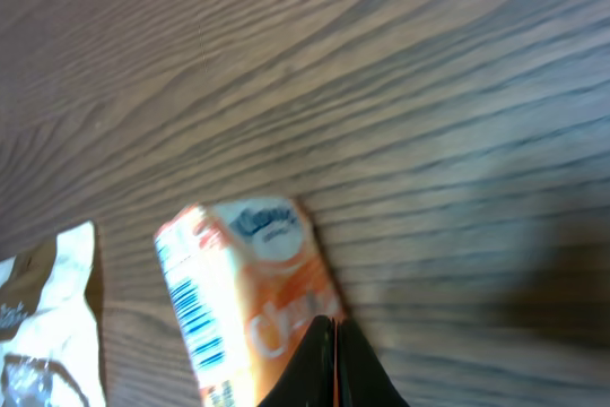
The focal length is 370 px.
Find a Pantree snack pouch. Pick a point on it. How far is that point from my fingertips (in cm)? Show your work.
Where the fingertips would meet: at (338, 336), depth ~ 9.5 cm
Pantree snack pouch: at (250, 286), depth ~ 10.0 cm
Ahead = object depth - fingertip depth = 10.0 - 9.5 = 0.5 cm
Right of the fingertips ~ -2.4 cm
Down from the fingertips ~ -1.2 cm
Distance = sqrt(ahead**2 + right**2 + down**2) = sqrt(0.5**2 + (-2.4)**2 + (-1.2)**2) = 2.7 cm
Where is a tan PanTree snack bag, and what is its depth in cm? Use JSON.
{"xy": [40, 338], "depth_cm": 20.5}
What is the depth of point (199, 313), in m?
0.097
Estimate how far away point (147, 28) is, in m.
0.199
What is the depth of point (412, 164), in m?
0.125
